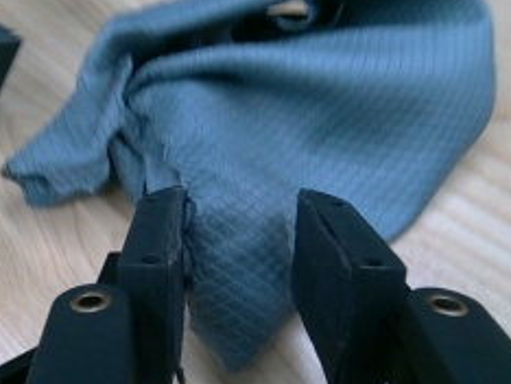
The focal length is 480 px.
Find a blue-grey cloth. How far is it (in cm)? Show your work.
Position in the image: (245, 99)
Edge pixels: (151, 9), (409, 224)
Size in pixels = √((409 - 151)² + (224 - 9)²) = 336 px
Real size ≈ 9.3 cm
Depth = focal length · real size / size in pixels = 480 · 9.3 / 336 = 13.3 cm
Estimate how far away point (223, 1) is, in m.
0.138
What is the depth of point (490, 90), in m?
0.132
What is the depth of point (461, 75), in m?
0.126
